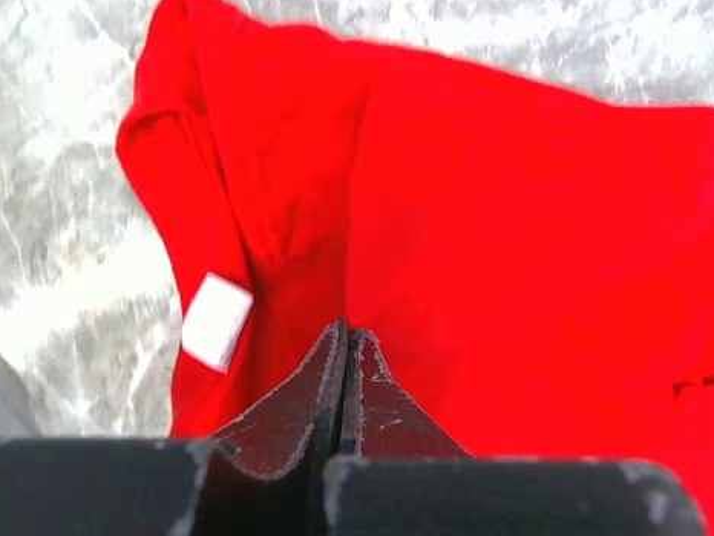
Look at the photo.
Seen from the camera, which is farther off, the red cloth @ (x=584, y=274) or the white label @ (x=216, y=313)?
The red cloth.
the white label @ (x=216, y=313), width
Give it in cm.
1.8 centimetres.
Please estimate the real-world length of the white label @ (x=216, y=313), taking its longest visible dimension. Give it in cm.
2.7 centimetres.
